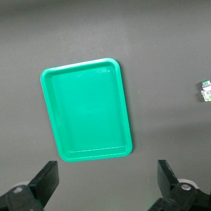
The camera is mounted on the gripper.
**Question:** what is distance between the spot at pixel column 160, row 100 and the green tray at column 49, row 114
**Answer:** The segment joining the spot at pixel column 160, row 100 and the green tray at column 49, row 114 has a length of 37.3cm.

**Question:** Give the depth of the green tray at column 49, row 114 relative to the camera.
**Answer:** The distance between the lens and the green tray at column 49, row 114 is 59.5cm.

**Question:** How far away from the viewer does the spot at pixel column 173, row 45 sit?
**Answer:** The depth at the spot at pixel column 173, row 45 is 50.7cm.

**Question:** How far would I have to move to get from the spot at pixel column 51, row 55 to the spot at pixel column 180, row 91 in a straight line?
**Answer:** In the real scene, the spot at pixel column 51, row 55 and the spot at pixel column 180, row 91 are separated by 43.8cm, point to point.

